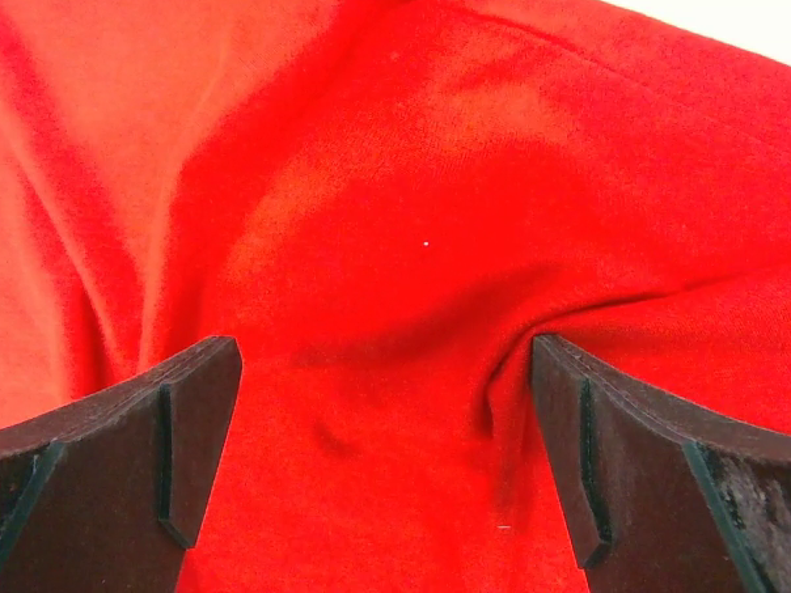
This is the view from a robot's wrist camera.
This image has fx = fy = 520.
Q1. If I'm looking through this camera, how far away is the wrinkled red cloth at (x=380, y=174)? In inches, please.
A1. 6.0

